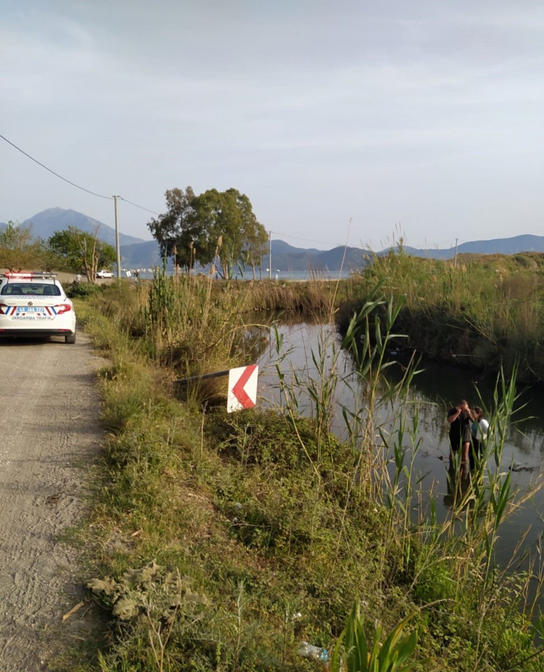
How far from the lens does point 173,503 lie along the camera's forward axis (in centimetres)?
473

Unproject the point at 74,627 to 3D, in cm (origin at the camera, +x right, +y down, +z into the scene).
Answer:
(-106, 156, 316)

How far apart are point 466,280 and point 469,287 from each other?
0.29 m

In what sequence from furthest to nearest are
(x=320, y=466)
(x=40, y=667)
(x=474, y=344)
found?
(x=474, y=344)
(x=320, y=466)
(x=40, y=667)

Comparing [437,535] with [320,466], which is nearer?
[437,535]

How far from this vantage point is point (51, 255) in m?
51.0

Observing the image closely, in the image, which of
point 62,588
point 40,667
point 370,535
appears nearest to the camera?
point 40,667

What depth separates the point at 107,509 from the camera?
14.7 ft

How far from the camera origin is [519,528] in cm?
643

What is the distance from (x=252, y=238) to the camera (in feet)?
190

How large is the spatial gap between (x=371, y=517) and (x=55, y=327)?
370 inches

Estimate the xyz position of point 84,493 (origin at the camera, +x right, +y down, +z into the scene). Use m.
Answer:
(-1.55, 1.30, 4.84)

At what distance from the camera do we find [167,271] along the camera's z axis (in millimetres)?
11852

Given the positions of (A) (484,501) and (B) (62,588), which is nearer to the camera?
(B) (62,588)

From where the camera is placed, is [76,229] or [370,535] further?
[76,229]

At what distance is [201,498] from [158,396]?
282 centimetres

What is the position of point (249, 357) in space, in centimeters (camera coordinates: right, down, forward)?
(-43, 42, 1148)

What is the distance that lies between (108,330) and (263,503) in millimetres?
9533

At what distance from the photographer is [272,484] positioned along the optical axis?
579 centimetres

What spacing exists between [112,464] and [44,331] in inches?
320

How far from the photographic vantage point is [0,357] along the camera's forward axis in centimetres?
1129

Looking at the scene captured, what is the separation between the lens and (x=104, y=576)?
11.8 ft

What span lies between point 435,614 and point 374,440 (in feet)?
6.40
